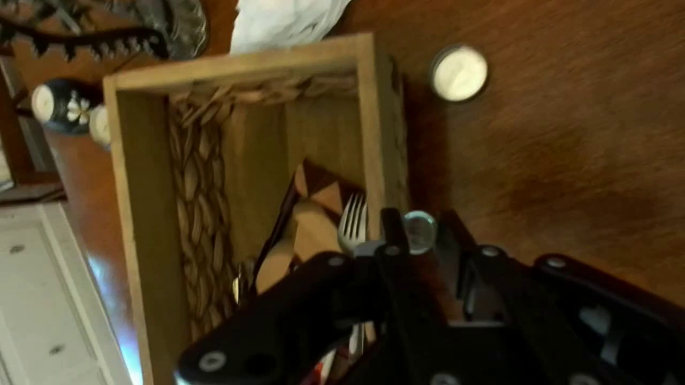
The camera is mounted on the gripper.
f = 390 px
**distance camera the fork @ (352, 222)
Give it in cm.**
32.2

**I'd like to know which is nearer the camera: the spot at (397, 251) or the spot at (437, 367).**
spot at (437, 367)

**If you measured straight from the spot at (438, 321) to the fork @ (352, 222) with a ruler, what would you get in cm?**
23.4

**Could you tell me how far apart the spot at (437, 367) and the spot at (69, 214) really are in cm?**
226.3

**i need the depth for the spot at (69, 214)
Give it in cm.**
189.2

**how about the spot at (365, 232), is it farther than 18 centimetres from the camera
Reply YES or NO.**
YES

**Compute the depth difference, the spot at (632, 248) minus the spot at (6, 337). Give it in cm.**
-121.3

